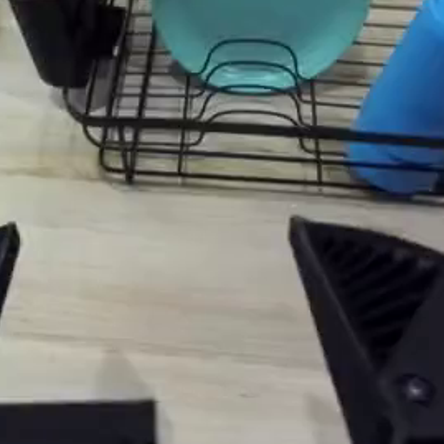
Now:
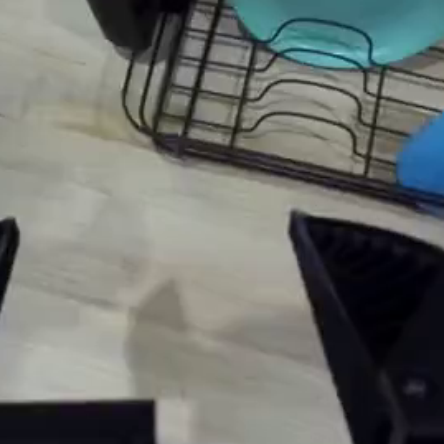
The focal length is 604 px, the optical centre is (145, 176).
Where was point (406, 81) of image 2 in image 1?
[336, 98]
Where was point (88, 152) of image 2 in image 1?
[34, 193]
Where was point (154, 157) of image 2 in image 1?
[103, 188]
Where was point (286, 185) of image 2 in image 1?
[244, 196]
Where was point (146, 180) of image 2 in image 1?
[98, 210]
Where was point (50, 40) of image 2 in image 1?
out of view
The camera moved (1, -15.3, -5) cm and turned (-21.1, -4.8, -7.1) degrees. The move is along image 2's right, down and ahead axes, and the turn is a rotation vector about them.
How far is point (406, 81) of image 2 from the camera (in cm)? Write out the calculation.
Same point in image 1: (336, 98)
Lens distortion: small
With the camera's turn undone = (336, 98) rotated by (21.1, 4.8, 7.1) degrees = (446, -125)
Parallax in y = -125 − 81 = -206 px
Pixels from centre = -125 − 176 = -301 px
Depth = (focal length × move down − pixels from centre × move ahead) ÷ parallax = (604 × (-15.3) − (-301) × (-5)) ÷ (-206) = (-9241.2 − 1505) ÷ (-206) = -10746.2 ÷ (-206) = 52.2 cm
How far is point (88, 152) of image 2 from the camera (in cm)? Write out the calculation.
Same point in image 1: (34, 193)
Lens distortion: small
With the camera's turn undone = (34, 193) rotated by (21.1, 4.8, 7.1) degrees = (94, -48)
Parallax in y = -48 − 152 = -200 px
Pixels from centre = -48 − 176 = -224 px
Depth = (focal length × move down − pixels from centre × move ahead) ÷ parallax = (604 × (-15.3) − (-224) × (-5)) ÷ (-200) = (-9241.2 − 1120) ÷ (-200) = -10361.2 ÷ (-200) = 51.8 cm
